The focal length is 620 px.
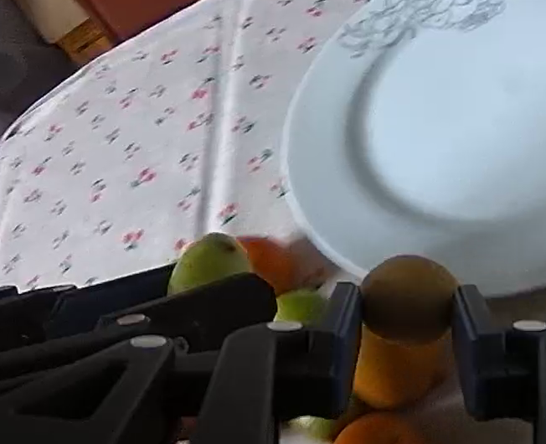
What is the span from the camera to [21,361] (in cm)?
11.9

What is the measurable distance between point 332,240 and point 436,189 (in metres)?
0.047

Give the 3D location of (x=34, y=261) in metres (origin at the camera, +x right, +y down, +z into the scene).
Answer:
(-0.155, 0.028, 0.383)

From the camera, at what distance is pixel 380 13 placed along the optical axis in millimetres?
312

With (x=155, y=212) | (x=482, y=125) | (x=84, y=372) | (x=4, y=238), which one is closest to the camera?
(x=84, y=372)

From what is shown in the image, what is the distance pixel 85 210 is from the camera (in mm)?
382

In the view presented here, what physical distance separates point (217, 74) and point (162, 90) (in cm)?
4.7

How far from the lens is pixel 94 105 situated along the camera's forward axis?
1.493ft

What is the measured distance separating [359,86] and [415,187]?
0.233 feet

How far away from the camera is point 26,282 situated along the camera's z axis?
37.5 cm

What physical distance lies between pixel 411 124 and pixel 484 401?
192mm

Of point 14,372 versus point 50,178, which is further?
point 50,178

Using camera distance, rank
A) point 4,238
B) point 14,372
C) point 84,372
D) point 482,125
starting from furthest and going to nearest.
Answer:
1. point 4,238
2. point 482,125
3. point 14,372
4. point 84,372

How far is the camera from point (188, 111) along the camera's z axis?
0.381 m

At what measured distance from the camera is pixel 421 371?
191mm

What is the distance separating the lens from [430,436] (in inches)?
7.58

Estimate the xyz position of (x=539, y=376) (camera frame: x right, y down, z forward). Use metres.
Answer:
(0.036, 0.022, 0.079)

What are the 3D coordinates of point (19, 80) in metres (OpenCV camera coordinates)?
(-0.286, -0.145, 0.638)

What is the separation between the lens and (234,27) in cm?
40.7

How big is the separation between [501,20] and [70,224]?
280mm

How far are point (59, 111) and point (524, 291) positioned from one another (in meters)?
0.406

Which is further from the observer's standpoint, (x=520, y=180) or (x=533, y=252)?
(x=520, y=180)

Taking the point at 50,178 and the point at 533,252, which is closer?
the point at 533,252
